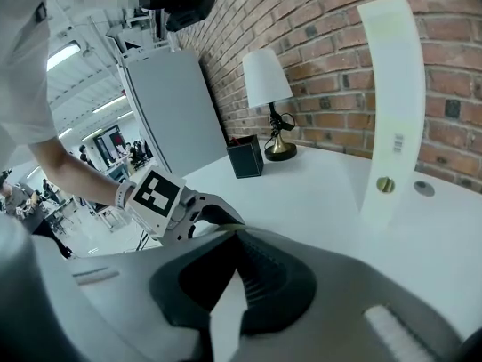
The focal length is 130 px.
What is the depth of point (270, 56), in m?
0.35
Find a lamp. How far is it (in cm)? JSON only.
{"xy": [265, 78], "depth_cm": 37.0}
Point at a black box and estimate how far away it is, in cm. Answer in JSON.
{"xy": [245, 155], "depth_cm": 41.2}
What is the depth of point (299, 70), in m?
0.39
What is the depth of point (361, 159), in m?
0.33
